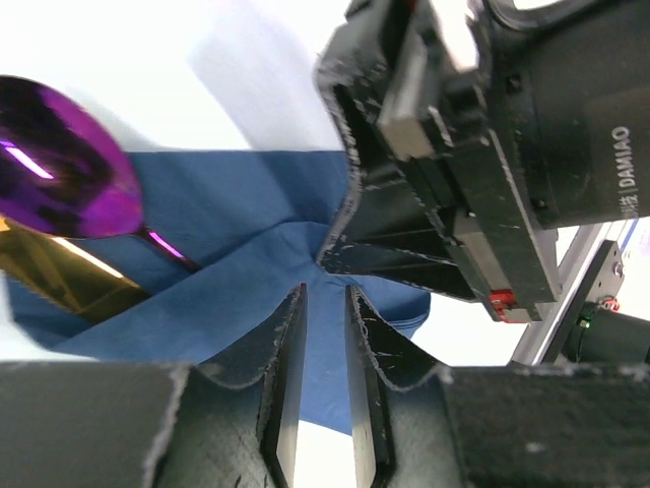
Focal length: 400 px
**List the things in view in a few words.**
Purple spoon, gold utensil, blue cloth, gripper fingers, black robot arm, white surface

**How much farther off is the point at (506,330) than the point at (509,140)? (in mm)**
around 237 mm

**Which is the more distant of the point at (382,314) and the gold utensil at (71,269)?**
the point at (382,314)

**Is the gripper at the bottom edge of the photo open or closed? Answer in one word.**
Open

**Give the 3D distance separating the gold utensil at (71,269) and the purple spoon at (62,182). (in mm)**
around 31 mm

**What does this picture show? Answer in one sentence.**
A robot gripper is over a blue cloth on a white surface, with a shiny purple spoon and a gold utensil on the left and another black robot arm reaching in from the right.

